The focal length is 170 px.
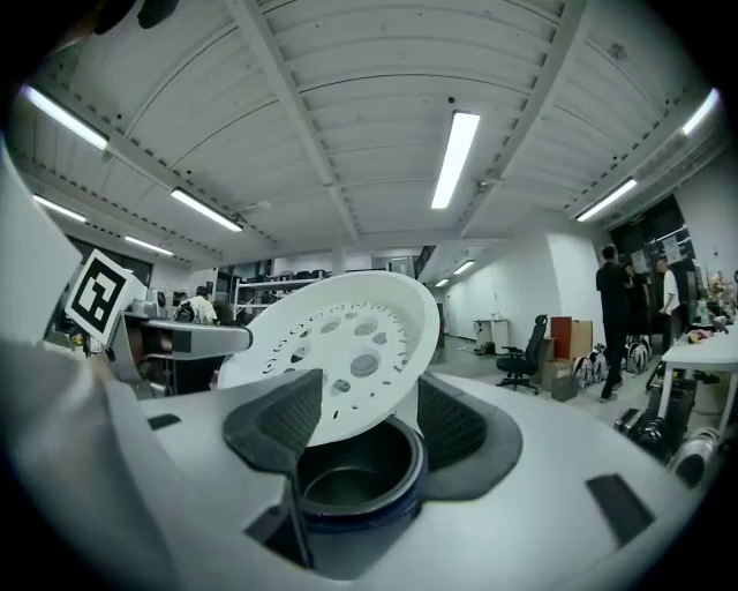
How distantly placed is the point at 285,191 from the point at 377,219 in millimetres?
1566

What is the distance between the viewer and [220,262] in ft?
13.276

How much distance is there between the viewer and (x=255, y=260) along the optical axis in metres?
3.885

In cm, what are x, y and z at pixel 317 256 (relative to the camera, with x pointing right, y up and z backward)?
(-147.9, 98.5, -507.0)

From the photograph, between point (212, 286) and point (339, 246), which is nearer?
point (339, 246)

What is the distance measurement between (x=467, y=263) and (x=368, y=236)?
9.284 ft

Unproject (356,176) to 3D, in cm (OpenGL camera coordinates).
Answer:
(-12.6, 141.1, -194.2)

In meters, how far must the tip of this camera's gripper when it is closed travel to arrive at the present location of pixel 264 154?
2.322

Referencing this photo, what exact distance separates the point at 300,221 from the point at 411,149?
215.1 centimetres

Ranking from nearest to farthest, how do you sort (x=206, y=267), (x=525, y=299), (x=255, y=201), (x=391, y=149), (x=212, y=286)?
(x=391, y=149) < (x=255, y=201) < (x=525, y=299) < (x=206, y=267) < (x=212, y=286)

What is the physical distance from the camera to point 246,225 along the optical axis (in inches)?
107.33

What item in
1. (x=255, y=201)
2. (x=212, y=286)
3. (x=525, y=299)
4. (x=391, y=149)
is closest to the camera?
(x=391, y=149)

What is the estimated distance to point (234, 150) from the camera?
130.0cm

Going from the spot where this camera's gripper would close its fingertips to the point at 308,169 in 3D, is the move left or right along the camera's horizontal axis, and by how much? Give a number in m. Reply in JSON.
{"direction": "left", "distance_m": 0.688}

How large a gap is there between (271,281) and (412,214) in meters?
2.981

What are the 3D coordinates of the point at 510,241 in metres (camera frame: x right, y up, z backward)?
(2.953, 0.987, -2.939)

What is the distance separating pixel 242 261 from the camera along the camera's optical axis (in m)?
3.969

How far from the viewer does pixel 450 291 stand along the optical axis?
5.563m

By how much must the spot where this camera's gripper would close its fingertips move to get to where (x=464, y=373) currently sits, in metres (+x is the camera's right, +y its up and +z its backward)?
(1.693, -1.402, -2.527)

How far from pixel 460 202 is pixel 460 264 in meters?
2.617

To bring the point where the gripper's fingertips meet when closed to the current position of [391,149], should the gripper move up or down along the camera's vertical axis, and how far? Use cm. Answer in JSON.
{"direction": "up", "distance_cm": 153.9}

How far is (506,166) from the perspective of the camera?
1.353 m

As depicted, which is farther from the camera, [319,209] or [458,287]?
[458,287]

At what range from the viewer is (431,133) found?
4.291 feet

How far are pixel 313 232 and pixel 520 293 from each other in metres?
4.272

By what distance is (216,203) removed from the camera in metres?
2.041

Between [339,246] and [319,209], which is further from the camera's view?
[339,246]
